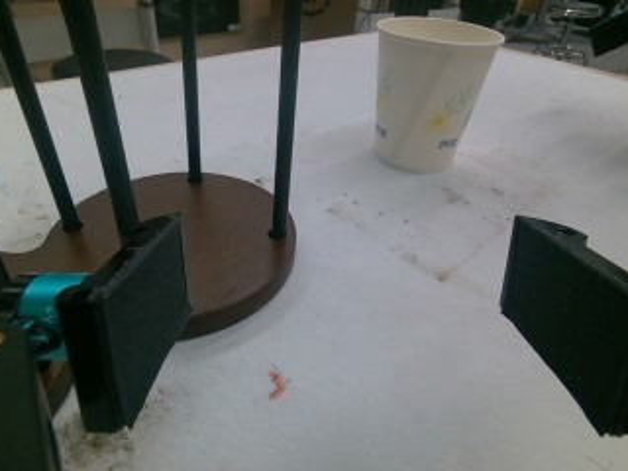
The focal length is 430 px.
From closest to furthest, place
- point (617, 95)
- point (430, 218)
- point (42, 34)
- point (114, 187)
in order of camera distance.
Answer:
point (114, 187), point (430, 218), point (617, 95), point (42, 34)

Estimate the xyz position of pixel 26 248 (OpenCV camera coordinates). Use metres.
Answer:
(-0.130, 0.006, 0.188)

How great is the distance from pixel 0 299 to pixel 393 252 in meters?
0.162

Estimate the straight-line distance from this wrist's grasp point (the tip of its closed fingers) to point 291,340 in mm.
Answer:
57

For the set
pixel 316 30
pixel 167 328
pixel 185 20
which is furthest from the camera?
pixel 316 30

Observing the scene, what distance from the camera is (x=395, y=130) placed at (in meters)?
0.264

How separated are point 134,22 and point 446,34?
2057mm

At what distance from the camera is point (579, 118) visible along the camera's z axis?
0.387 metres

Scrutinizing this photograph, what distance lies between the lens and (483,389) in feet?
0.479

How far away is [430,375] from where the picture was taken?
149 millimetres

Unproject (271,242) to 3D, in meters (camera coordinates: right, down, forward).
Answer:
(-0.019, 0.003, 0.187)

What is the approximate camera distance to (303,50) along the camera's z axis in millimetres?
535

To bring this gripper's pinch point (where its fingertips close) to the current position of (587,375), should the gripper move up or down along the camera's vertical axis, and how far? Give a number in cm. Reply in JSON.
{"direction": "down", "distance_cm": 1.8}

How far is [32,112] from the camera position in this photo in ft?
0.490

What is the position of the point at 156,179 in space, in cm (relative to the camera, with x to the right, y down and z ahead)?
(-8.3, -2.9, 22.1)

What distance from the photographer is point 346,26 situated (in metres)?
2.469

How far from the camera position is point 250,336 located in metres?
0.156

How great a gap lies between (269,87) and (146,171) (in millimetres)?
190

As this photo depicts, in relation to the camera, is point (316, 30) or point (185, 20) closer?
point (185, 20)

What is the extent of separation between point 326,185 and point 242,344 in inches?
4.95

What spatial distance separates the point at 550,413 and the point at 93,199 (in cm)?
20.9

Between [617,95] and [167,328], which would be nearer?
[167,328]

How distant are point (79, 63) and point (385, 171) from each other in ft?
0.664

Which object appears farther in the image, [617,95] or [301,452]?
[617,95]

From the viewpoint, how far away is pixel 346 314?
0.556 feet

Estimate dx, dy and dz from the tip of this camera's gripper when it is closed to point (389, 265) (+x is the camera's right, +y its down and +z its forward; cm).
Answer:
(2.6, 0.8, 8.3)

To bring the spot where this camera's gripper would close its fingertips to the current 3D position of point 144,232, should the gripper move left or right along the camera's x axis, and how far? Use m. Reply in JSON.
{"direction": "left", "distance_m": 0.044}
